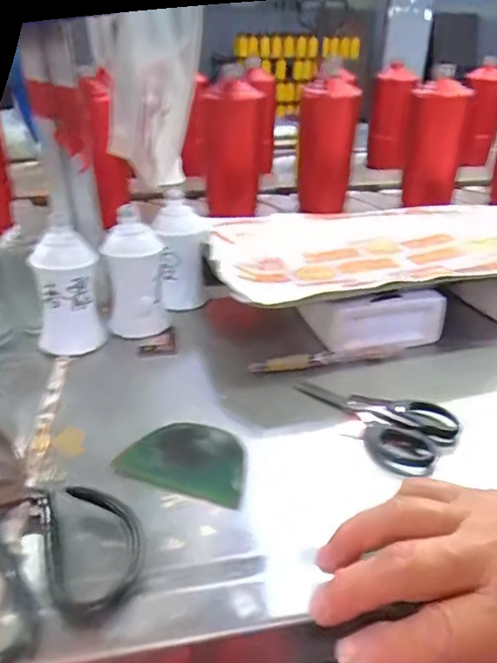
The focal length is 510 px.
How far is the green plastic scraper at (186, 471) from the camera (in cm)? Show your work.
Edges: (113, 460), (242, 497)
Physical size: about 9.0 cm
Apparent size = sqrt((242 - 113)^2 + (497 - 460)^2) = 134 px
Distance = focal length * physical size / apparent size = 510 * 9.0 / 134 = 34.3 cm
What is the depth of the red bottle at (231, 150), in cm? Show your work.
Edges: (231, 65), (231, 218)
Physical size: about 21.3 cm
Apparent size = 218 - 65 = 153 px
Distance = focal length * physical size / apparent size = 510 * 21.3 / 153 = 71.0 cm
